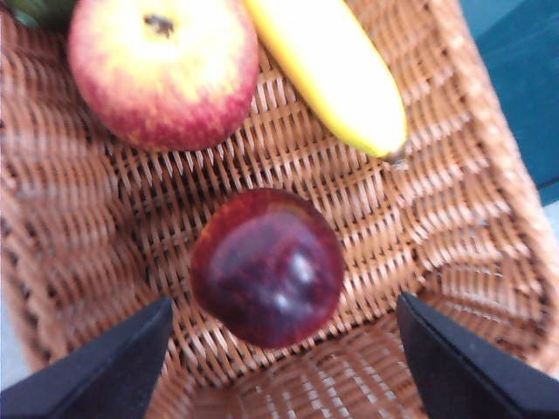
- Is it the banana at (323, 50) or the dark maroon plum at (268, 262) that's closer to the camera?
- the dark maroon plum
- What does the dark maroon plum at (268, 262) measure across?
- 58 mm
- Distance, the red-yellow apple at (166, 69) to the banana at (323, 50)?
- 70 mm
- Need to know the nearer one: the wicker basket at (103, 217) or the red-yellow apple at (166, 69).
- the red-yellow apple
